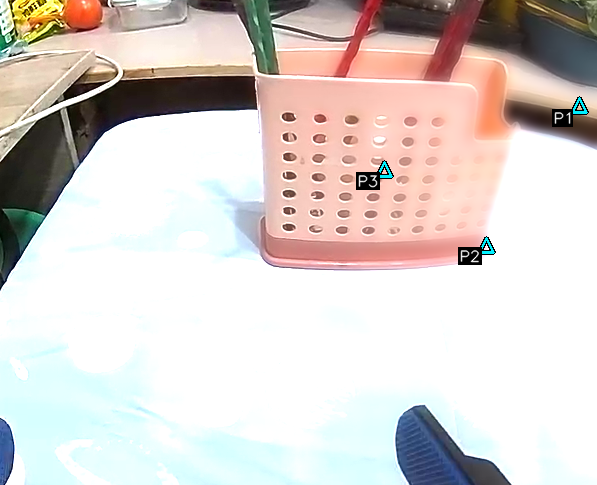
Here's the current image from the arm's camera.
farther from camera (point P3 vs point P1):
point P1
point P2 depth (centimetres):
37
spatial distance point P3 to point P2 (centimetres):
13
